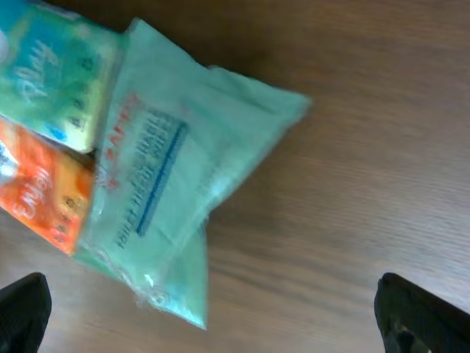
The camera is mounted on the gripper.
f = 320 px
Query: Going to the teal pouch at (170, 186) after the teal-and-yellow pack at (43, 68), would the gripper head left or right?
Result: right
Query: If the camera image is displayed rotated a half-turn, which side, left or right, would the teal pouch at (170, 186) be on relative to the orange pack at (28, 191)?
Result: left
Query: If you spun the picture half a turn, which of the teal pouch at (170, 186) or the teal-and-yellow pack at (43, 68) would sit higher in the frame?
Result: the teal pouch
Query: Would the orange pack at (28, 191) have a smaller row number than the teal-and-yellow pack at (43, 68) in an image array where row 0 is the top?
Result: no
